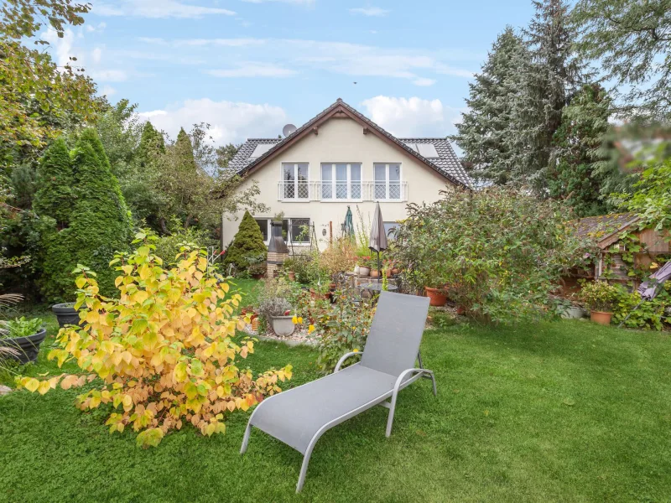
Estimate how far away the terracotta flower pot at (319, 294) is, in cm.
719.1
